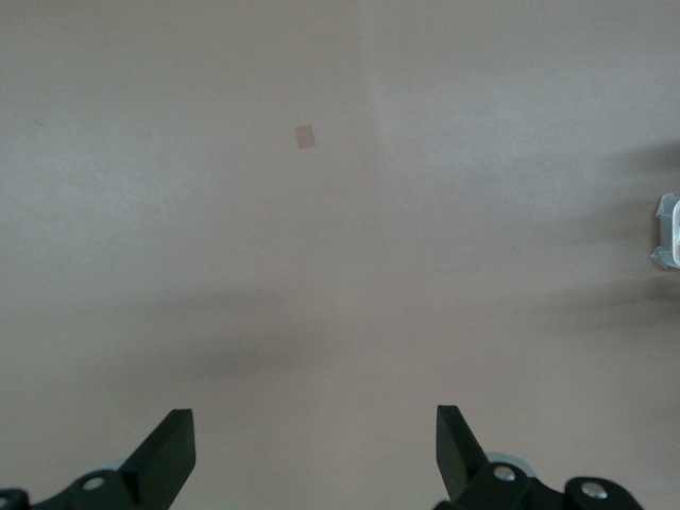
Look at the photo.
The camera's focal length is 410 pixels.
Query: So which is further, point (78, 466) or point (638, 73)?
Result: Point (78, 466) is further.
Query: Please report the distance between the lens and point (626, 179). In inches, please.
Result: I'd say 22.1 inches.
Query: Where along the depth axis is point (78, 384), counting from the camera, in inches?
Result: 24.2 inches or so.
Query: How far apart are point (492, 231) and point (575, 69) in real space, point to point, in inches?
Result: roughly 9.4 inches
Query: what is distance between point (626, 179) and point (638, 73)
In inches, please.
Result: I get 5.4 inches.
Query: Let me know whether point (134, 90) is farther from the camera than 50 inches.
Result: nope
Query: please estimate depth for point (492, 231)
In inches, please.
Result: The depth is 22.6 inches.
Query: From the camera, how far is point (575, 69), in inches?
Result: Approximately 21.4 inches.
